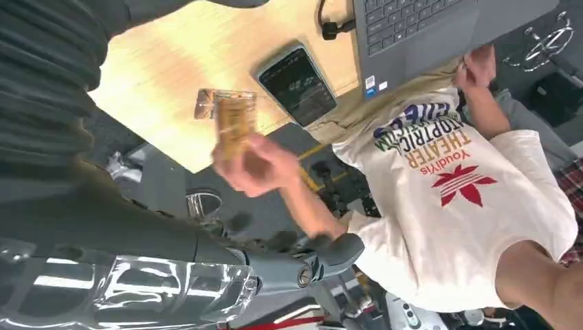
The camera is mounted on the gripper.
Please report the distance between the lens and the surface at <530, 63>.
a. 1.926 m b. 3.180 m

a.

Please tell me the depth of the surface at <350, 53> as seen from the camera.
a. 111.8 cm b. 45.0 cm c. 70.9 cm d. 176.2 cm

b.

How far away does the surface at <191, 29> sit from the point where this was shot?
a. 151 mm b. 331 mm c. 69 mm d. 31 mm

b.

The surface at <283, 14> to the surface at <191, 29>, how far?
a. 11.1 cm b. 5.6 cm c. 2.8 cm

a.

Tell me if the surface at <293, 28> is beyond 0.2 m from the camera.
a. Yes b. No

a.

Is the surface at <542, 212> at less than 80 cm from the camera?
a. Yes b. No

a.

